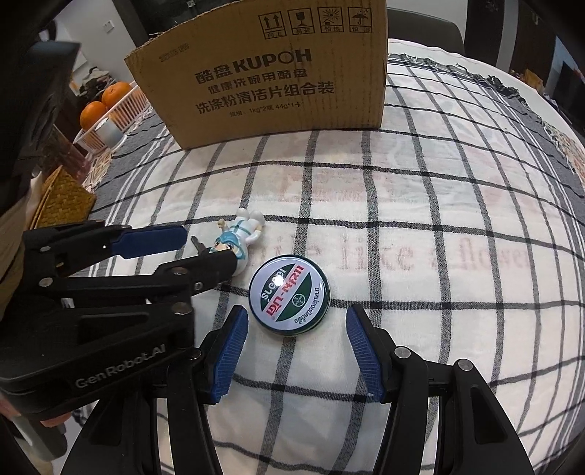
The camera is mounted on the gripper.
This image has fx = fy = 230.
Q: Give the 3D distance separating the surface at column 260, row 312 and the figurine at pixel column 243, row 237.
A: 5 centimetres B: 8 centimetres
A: A: 5 centimetres
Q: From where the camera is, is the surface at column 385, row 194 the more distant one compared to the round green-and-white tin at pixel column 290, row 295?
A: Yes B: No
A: A: Yes
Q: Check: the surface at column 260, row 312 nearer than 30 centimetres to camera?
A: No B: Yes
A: B: Yes
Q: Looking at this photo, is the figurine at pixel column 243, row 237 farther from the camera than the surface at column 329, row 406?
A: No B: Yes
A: B: Yes
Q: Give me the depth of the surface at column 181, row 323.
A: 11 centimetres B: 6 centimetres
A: B: 6 centimetres
